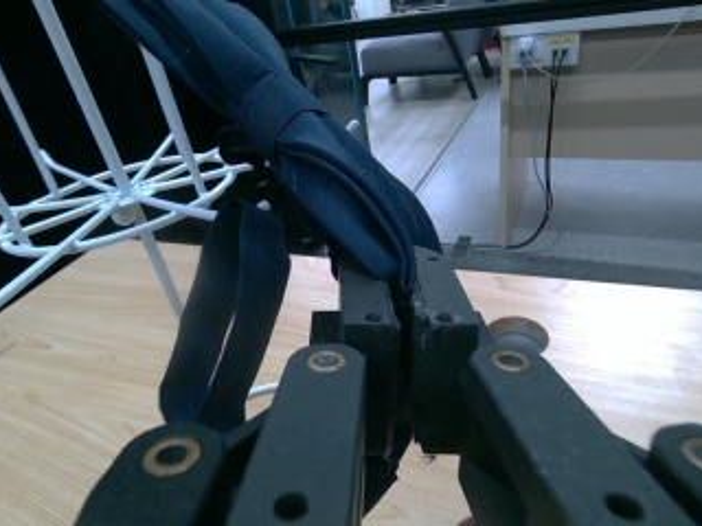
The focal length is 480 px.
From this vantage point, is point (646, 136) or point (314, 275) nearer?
point (314, 275)

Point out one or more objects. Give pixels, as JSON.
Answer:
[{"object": "dark bow tie", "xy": [327, 165]}]

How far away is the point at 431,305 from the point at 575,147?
1.438 meters

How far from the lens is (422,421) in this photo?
83 mm

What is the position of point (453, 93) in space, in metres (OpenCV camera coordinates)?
(0.691, -1.153, 3.224)

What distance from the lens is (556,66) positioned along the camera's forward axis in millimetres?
1233

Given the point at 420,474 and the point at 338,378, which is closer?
the point at 338,378

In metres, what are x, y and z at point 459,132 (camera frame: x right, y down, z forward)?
(0.590, -0.709, 2.587)

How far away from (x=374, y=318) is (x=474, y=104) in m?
3.145

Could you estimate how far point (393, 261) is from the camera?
96mm

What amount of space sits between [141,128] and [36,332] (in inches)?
40.70

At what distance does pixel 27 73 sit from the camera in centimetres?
114.3

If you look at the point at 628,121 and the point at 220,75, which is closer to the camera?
the point at 220,75

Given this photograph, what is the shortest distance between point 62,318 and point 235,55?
511mm

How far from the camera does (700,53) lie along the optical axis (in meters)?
1.088

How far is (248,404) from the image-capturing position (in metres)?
0.357

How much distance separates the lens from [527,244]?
1.618 metres

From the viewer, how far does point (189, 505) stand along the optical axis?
0.050m
